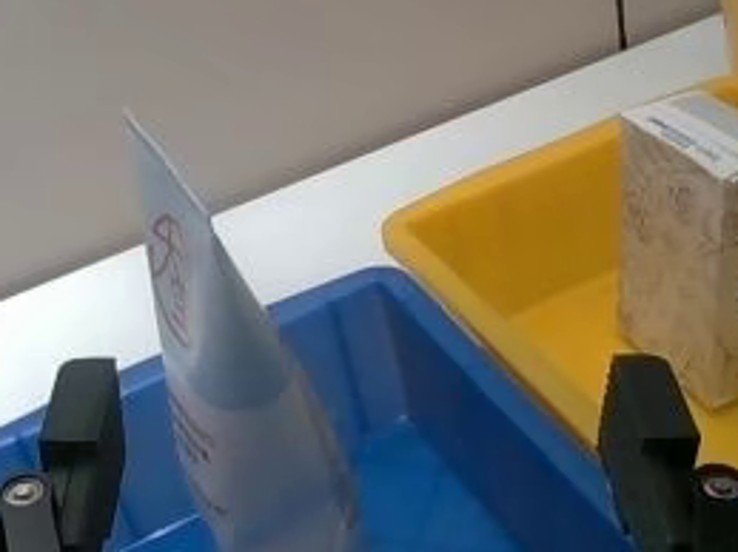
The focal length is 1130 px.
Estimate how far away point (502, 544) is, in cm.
34.7
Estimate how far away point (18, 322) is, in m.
0.52
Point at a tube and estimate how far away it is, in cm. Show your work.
Position in the image: (243, 431)
Endpoints: (169, 400), (287, 349)
Apparent span = √((287 - 169)² + (400 - 349)²) = 129 px
Actual span ≈ 3.2 cm
Distance from the camera = focal length · actual span / apparent span = 1130 · 3.2 / 129 = 28.0 cm
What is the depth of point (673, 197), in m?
0.36
